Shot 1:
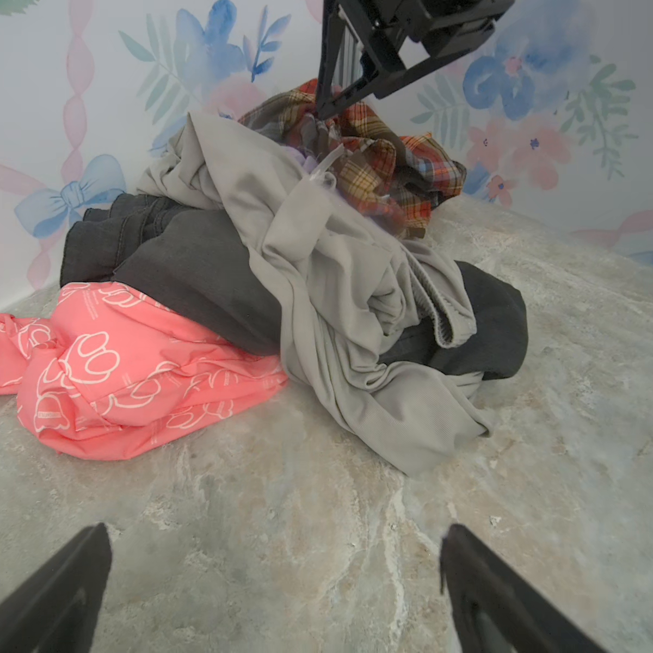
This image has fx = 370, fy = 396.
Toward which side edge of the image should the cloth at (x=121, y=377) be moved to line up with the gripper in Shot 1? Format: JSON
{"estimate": "right"}

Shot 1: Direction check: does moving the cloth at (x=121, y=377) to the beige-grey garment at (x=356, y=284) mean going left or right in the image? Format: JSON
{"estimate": "right"}

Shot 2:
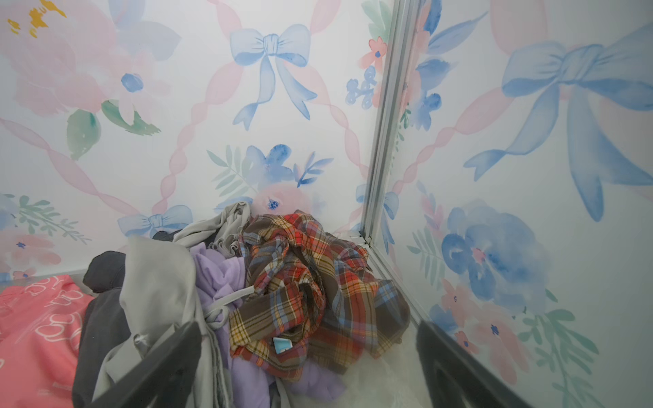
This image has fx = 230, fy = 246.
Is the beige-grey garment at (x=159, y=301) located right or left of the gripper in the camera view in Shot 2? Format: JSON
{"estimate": "left"}

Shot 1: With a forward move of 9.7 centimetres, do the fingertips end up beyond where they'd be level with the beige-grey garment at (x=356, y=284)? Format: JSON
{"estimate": false}

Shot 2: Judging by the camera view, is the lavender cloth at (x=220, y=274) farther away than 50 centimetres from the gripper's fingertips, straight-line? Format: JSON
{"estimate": false}

